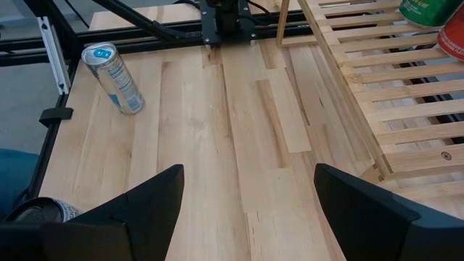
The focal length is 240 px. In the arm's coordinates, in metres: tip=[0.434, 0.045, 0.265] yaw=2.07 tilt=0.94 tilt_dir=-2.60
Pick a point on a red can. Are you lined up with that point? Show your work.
Red can: pixel (452, 33)
Where the gripper would land, going straight down: (245, 248)
Error right in the picture ≈ 0.245 m
Error up in the picture ≈ 0.203 m
Picture right, in the arm's axes = (cos(yaw), sin(yaw)) = (cos(2.07), sin(2.07)) = (-0.479, 0.878)
Picture up, in the arm's axes = (-sin(yaw), cos(yaw)) = (-0.878, -0.479)
Move = error right × picture right + error up × picture up = 0.245 × (-0.479, 0.878) + 0.203 × (-0.878, -0.479) = (-0.296, 0.118) m
Target = tip + move = (0.434, 0.045) + (-0.296, 0.118) = (0.138, 0.163) m
Distance to move = √((-0.296)² + 0.118²) = 0.319 m
Lined up (within 0.02 m)? 0.319 ≥ 0.02, so no
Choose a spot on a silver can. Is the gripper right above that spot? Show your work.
Silver can: pixel (102, 59)
Where the gripper would land, going straight down: (245, 248)
Error right in the picture ≈ -0.212 m
Error up in the picture ≈ 0.241 m
Picture right, in the arm's axes = (cos(yaw), sin(yaw)) = (cos(2.07), sin(2.07)) = (-0.479, 0.878)
Picture up, in the arm's axes = (-sin(yaw), cos(yaw)) = (-0.878, -0.479)
Move = error right × picture right + error up × picture up = -0.212 × (-0.479, 0.878) + 0.241 × (-0.878, -0.479) = (-0.110, -0.302) m
Target = tip + move = (0.434, 0.045) + (-0.110, -0.302) = (0.324, -0.257) m
Distance to move = √((-0.110)² + (-0.302)²) = 0.321 m
Lined up (within 0.02 m)? 0.321 ≥ 0.02, so no
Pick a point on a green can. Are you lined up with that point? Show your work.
Green can: pixel (428, 14)
Where the gripper would land, going straight down: (245, 248)
Error right in the picture ≈ 0.237 m
Error up in the picture ≈ 0.244 m
Picture right, in the arm's axes = (cos(yaw), sin(yaw)) = (cos(2.07), sin(2.07)) = (-0.479, 0.878)
Picture up, in the arm's axes = (-sin(yaw), cos(yaw)) = (-0.878, -0.479)
Move = error right × picture right + error up × picture up = 0.237 × (-0.479, 0.878) + 0.244 × (-0.878, -0.479) = (-0.328, 0.091) m
Target = tip + move = (0.434, 0.045) + (-0.328, 0.091) = (0.106, 0.136) m
Distance to move = √((-0.328)² + 0.091²) = 0.340 m
Lined up (within 0.02 m)? 0.340 ≥ 0.02, so no
